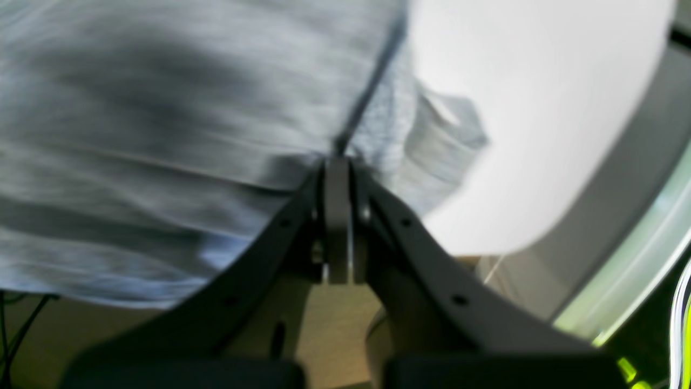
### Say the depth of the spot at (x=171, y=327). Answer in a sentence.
That's 0.051 metres.

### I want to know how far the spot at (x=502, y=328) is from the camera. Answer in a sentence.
I'd estimate 0.052 metres.

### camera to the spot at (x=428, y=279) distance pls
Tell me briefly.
0.064 metres.

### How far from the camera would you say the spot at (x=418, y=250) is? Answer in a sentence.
The camera is 0.073 metres from the spot at (x=418, y=250).

